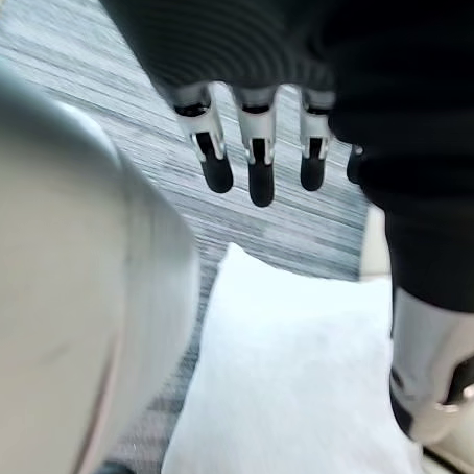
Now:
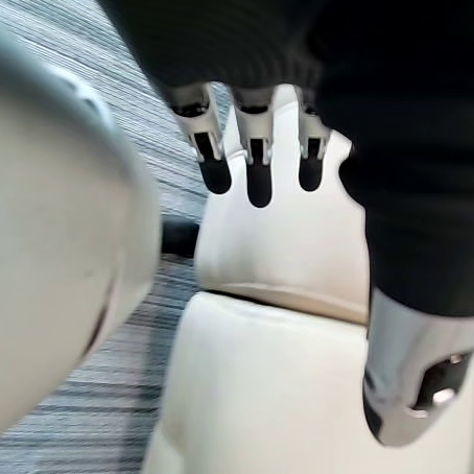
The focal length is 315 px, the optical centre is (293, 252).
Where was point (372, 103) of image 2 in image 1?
on the gripper
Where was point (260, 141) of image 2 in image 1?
on the gripper
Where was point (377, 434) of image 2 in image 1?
on the gripper
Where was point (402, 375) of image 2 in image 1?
on the gripper
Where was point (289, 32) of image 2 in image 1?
on the gripper
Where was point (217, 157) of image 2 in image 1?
on the gripper
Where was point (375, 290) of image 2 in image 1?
on the gripper
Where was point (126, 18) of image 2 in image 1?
on the gripper
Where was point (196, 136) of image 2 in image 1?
on the gripper
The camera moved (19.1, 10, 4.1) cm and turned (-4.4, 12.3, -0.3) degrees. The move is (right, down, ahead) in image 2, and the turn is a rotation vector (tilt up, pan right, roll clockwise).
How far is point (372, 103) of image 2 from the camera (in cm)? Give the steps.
Same point in image 1: it moves with the camera, so can't triangulate
Depth ≈ 5.5 cm
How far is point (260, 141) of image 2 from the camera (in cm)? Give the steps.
Same point in image 1: it moves with the camera, so can't triangulate
Depth ≈ 15.4 cm
